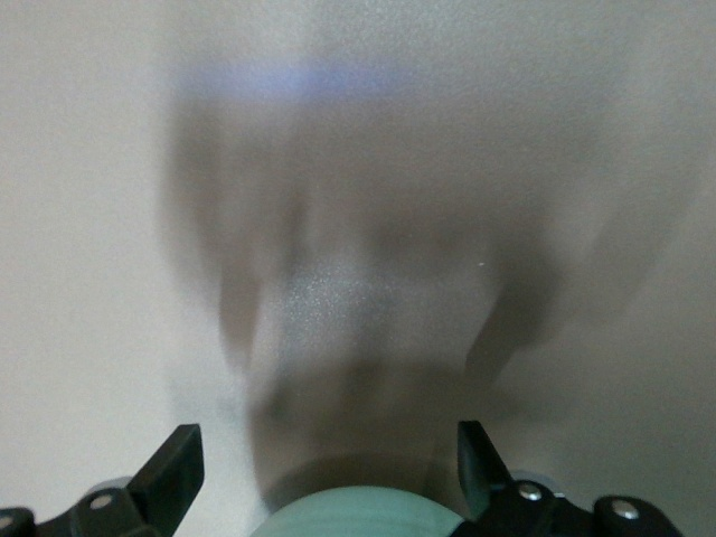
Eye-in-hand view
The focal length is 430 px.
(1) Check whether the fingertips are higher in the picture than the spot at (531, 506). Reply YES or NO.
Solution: YES.
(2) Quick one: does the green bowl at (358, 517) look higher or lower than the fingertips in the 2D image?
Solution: Lower.
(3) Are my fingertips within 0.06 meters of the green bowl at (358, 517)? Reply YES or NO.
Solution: YES.
